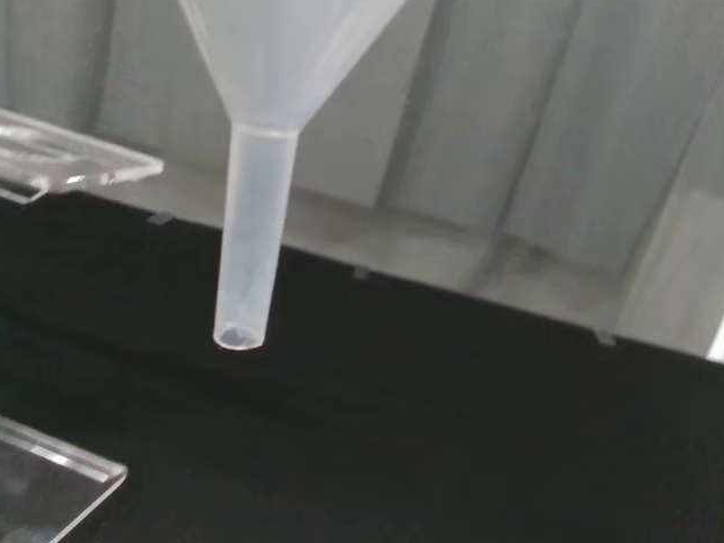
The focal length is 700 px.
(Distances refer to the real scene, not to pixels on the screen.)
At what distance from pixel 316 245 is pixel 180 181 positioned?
217 mm

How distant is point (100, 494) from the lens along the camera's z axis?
375 mm

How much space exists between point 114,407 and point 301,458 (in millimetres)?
126

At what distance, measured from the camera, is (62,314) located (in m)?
0.561

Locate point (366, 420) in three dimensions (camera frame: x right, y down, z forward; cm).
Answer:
(0.3, 11.0, 51.7)

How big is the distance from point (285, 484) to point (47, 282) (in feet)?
1.024

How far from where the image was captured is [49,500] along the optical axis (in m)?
0.363

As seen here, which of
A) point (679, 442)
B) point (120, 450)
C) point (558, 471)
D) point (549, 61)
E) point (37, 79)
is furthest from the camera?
point (37, 79)

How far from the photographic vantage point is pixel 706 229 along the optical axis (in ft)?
2.850

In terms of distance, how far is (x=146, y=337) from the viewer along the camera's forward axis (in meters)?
0.557

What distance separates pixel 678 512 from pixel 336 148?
614mm

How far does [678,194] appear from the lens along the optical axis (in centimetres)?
86.7

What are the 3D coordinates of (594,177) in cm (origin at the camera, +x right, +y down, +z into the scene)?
(29.4, -11.9, 88.9)

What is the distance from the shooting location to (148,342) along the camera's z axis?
0.552 m

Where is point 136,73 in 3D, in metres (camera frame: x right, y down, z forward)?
(-0.306, -0.270, 0.959)

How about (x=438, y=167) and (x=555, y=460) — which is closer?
(x=555, y=460)

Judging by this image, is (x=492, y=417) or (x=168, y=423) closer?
(x=168, y=423)

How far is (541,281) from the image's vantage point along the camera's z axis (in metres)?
0.966

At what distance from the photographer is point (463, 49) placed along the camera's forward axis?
0.866 m

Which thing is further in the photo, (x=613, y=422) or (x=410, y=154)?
(x=410, y=154)

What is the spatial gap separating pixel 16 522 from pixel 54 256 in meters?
0.369

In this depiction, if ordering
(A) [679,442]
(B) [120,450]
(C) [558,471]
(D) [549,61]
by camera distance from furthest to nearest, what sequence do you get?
1. (D) [549,61]
2. (A) [679,442]
3. (C) [558,471]
4. (B) [120,450]

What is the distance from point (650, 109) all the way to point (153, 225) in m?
0.603
